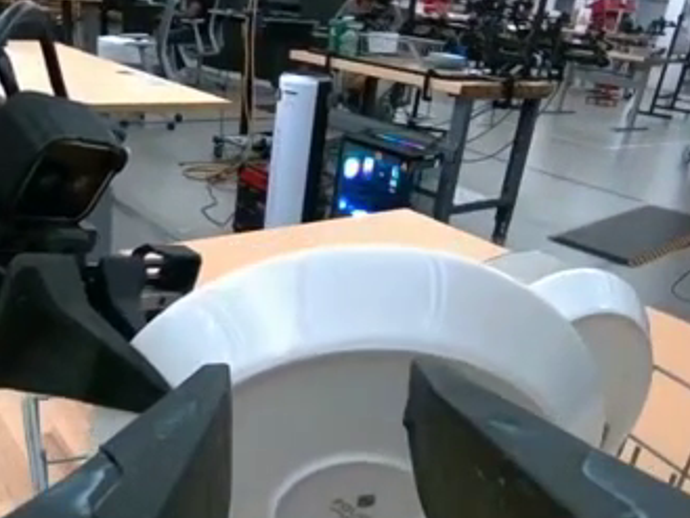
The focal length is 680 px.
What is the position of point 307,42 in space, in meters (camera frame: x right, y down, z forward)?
(-0.225, -1.210, 3.859)

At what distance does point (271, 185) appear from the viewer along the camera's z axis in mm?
2208

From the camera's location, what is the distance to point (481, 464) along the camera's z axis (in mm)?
81

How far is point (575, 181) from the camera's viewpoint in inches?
193.07

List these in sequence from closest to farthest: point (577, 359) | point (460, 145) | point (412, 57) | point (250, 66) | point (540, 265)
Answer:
point (577, 359) < point (540, 265) < point (460, 145) < point (412, 57) < point (250, 66)

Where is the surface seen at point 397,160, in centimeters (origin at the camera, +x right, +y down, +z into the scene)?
(22.2, -44.3, 314.9)

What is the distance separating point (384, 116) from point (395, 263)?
3541mm

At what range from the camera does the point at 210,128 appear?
16.778ft

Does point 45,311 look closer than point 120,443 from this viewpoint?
No

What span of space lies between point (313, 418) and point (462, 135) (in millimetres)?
3039

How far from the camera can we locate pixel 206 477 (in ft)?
0.282

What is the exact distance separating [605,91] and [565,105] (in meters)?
0.361

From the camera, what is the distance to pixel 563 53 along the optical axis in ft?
12.203

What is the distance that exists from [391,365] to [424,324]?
21mm

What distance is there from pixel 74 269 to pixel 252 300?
0.079 meters

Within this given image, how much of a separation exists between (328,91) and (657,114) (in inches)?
204.43

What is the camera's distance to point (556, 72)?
3.604 metres

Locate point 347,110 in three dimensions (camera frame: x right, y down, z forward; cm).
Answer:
(-0.3, -80.1, 373.4)

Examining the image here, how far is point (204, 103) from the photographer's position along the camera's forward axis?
2.272m

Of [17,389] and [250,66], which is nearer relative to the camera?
[17,389]

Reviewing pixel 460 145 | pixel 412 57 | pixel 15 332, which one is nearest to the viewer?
pixel 15 332

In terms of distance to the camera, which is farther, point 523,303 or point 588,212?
point 588,212

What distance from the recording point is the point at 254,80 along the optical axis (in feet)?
14.093
